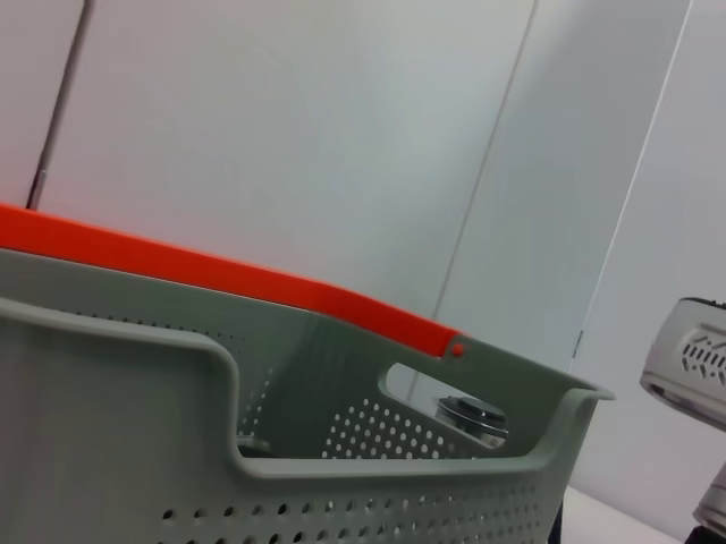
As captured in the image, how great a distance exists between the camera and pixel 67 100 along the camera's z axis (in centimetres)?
40.2

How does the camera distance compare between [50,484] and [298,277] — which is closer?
[50,484]

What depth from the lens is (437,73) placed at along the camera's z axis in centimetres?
61.4

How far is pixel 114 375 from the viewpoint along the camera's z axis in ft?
0.578

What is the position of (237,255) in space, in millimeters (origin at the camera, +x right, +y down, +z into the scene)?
(-87, -15, 510)

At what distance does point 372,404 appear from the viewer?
0.515m

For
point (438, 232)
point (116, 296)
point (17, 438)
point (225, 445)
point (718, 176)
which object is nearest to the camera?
point (17, 438)

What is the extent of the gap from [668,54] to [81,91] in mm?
827

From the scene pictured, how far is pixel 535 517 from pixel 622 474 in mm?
642

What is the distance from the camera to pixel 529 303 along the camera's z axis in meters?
0.851

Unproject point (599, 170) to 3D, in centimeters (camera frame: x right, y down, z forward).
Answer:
(31.3, -13.6, 89.5)

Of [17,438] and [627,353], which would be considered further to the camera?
[627,353]

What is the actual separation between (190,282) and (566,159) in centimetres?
52.6

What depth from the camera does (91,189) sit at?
0.423 meters

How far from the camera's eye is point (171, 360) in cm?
18.4

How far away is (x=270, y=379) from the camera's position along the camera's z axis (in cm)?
52.6

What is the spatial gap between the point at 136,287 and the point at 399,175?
0.265 meters

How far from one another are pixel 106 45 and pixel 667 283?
78.1cm

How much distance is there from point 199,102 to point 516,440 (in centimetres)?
29.9

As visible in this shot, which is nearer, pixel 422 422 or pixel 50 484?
pixel 50 484

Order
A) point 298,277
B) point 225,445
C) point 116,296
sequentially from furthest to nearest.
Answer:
1. point 298,277
2. point 116,296
3. point 225,445

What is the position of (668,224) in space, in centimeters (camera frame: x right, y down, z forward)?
(42.3, -7.0, 94.3)

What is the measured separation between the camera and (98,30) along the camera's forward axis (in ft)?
1.318
